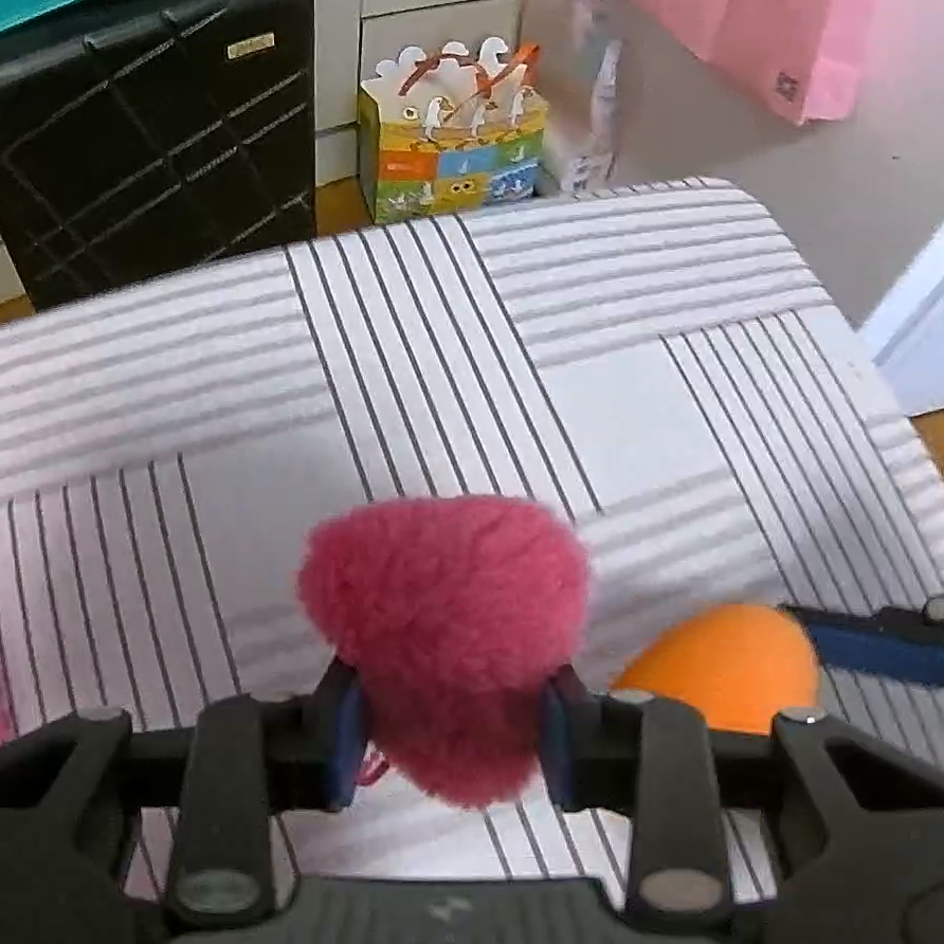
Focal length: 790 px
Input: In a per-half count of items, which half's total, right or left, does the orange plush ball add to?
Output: Right.
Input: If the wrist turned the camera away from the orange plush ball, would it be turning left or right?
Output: Left.
